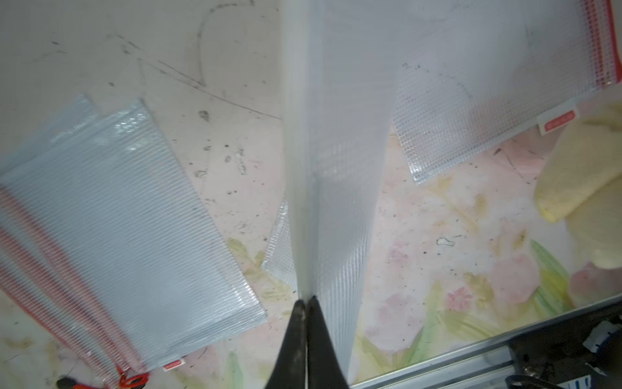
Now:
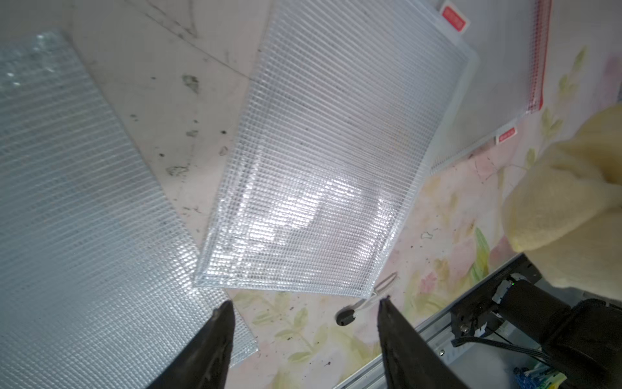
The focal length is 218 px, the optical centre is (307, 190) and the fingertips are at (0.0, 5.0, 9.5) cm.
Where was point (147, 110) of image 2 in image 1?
[182, 135]
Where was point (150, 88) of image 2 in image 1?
[182, 122]
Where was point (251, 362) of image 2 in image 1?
[264, 331]
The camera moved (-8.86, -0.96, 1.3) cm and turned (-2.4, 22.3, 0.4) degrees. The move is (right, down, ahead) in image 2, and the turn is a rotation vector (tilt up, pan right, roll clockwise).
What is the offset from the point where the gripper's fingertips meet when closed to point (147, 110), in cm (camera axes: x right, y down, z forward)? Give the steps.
Match in image 1: (182, 135)
Lens distortion: small
With the camera's turn undone = (182, 135) rotated by (2.4, -22.3, -0.4) degrees = (22, 101)
Parallax in x = 22 - 147 = -125 px
Pixels from centre = 22 - 307 = -285 px
Depth = (focal length × move right - pixels from centre × move ahead) / parallax = (218 × (-8.86) - (-285) × 1.3) / (-125) = (-1931.48 - (-370.5)) / (-125) = -1560.98 / (-125) = 12.5 cm
Right of the camera ≈ -9.2 cm
Down from the camera ≈ -4.3 cm
From the fingertips = (right, down, depth) - fingertips = (-9.2, -4.3, 12.5) - (0.0, 5.0, 9.5) = (-9.2, -9.3, 3.0) cm
Between the fingers? no
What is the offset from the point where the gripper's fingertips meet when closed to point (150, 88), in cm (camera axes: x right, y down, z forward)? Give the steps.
Match in image 1: (182, 122)
Lens distortion: small
With the camera's turn undone = (182, 122) rotated by (2.4, -22.3, -0.4) degrees = (21, 82)
Parallax in x = 21 - 150 = -129 px
Pixels from centre = 21 - 307 = -286 px
Depth = (focal length × move right - pixels from centre × move ahead) / parallax = (218 × (-8.86) - (-286) × 1.3) / (-129) = (-1931.48 - (-371.8)) / (-129) = -1559.68 / (-129) = 12.1 cm
Right of the camera ≈ -8.7 cm
Down from the camera ≈ -5.3 cm
From the fingertips = (right, down, depth) - fingertips = (-8.7, -5.3, 12.1) - (0.0, 5.0, 9.5) = (-8.7, -10.3, 2.6) cm
Between the fingers? no
